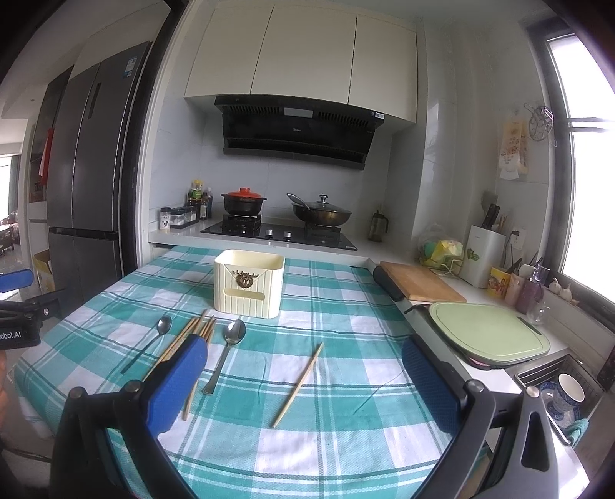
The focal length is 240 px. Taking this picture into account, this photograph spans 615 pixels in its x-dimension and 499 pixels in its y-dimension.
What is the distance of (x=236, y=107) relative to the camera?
1.006 meters

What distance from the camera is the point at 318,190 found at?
147.0 cm

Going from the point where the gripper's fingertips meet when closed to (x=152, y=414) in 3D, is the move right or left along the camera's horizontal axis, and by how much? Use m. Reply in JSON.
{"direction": "left", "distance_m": 0.054}

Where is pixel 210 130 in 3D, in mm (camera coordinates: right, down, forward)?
(-628, -912, 1317)

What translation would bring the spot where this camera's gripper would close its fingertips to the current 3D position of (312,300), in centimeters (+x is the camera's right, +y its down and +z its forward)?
(2.4, 6.3, 54.5)

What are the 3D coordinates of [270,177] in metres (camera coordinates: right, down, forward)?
(-0.211, -0.564, 1.437)

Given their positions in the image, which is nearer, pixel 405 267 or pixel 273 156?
pixel 405 267

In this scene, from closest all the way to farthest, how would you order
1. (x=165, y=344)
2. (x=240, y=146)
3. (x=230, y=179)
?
(x=165, y=344) < (x=240, y=146) < (x=230, y=179)

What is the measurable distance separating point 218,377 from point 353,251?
33.83 inches

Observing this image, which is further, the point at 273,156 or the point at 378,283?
the point at 273,156

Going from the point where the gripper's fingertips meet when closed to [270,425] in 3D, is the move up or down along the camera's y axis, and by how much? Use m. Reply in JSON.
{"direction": "down", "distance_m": 0.186}

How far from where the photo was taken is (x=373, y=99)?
3.138 feet

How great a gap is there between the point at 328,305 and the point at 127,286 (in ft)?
1.966

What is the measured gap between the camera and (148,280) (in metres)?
0.620

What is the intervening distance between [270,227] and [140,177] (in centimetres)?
76.7

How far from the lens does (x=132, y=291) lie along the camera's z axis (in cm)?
53.8

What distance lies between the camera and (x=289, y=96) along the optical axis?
3.153 feet

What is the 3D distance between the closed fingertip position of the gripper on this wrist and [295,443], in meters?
0.229

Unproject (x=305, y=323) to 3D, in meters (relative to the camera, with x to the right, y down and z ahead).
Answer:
(0.005, 0.138, 0.552)

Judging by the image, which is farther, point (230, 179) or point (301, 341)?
point (230, 179)

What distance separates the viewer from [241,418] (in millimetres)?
274

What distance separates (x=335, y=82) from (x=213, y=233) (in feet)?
3.230

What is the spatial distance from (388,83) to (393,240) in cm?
90.6

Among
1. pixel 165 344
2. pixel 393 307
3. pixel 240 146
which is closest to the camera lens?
pixel 165 344

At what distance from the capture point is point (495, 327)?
1.476ft

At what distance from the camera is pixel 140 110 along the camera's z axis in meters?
0.694

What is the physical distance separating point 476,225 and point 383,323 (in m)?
0.729
